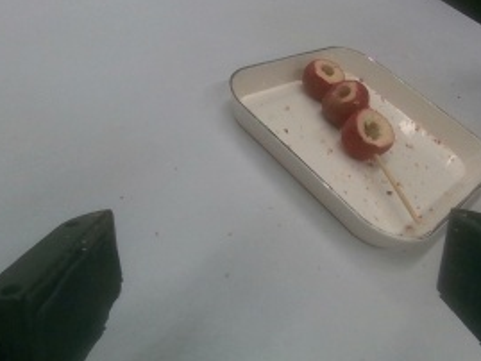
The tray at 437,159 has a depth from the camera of 10.7 inches.
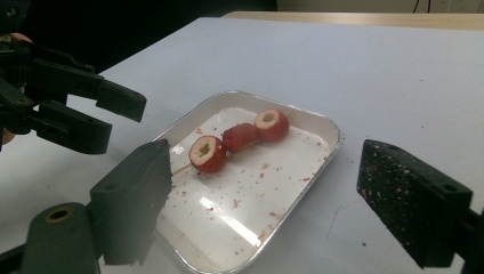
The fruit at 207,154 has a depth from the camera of 7.8 inches.
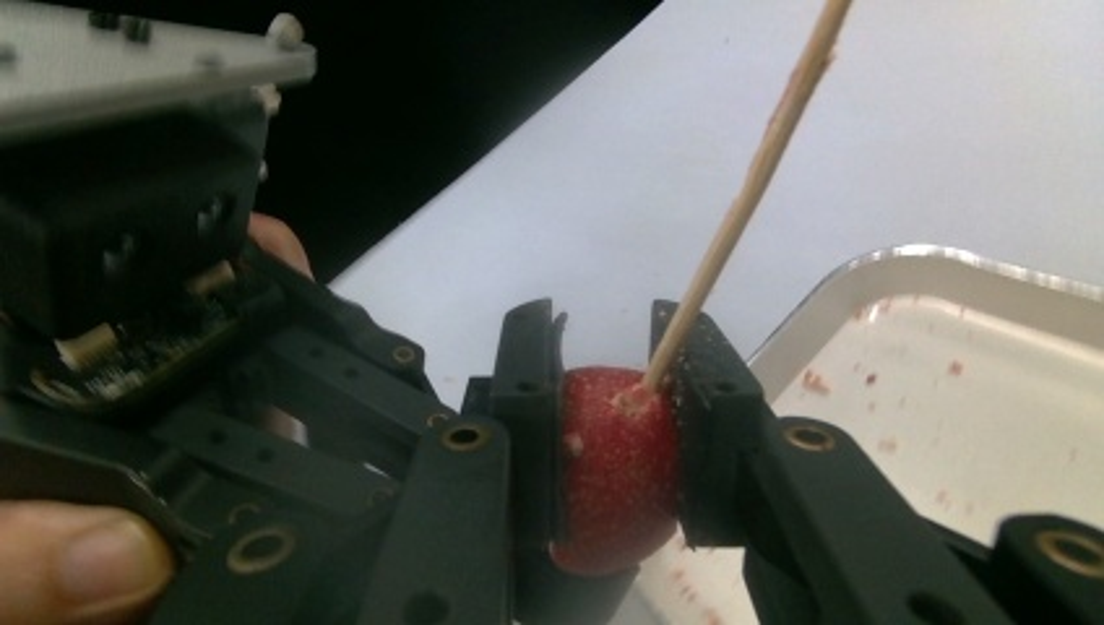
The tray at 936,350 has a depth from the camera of 7.2 inches.
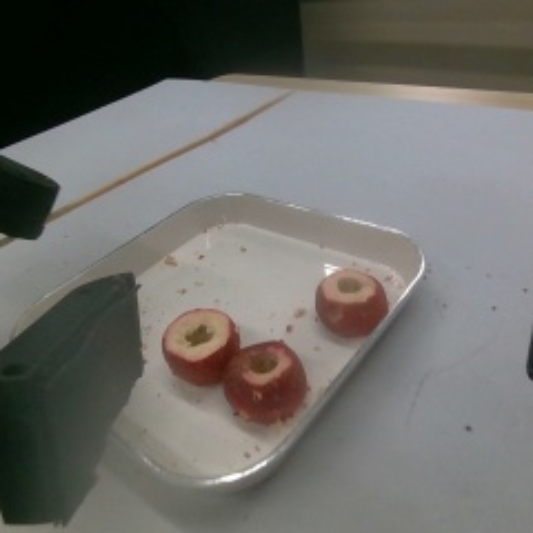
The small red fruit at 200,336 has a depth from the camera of 7.8 inches.
